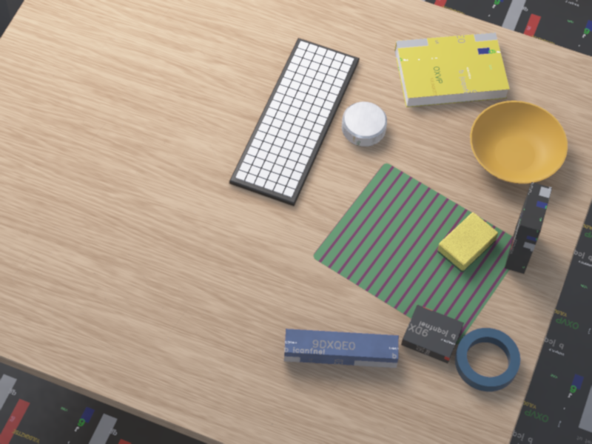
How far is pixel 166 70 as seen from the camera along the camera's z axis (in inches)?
106.96

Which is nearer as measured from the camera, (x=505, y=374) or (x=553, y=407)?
(x=505, y=374)

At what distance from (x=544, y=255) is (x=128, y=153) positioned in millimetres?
797

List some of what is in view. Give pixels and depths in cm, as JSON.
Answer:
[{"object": "box", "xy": [432, 334], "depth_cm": 242.9}, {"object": "bowl", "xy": [518, 142], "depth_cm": 265.8}]

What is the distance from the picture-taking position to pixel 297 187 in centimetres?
258.0

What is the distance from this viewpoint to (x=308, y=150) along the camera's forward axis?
2618 mm

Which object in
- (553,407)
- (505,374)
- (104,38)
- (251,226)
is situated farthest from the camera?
(553,407)

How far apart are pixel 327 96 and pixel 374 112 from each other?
10.3 cm

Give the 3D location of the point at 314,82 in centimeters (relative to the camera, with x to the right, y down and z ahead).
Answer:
(3.7, -27.0, 269.4)

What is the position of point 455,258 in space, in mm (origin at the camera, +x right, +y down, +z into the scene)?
(287, 66, 2502)

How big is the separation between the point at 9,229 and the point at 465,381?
2.840 feet

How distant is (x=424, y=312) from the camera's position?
244.9 cm

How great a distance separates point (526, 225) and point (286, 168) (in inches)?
18.73

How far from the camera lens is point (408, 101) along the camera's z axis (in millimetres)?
2678

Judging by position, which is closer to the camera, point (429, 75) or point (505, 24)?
point (429, 75)

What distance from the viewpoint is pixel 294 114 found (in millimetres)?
2657

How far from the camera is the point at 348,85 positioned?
2.709 m

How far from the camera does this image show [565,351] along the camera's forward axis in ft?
10.900
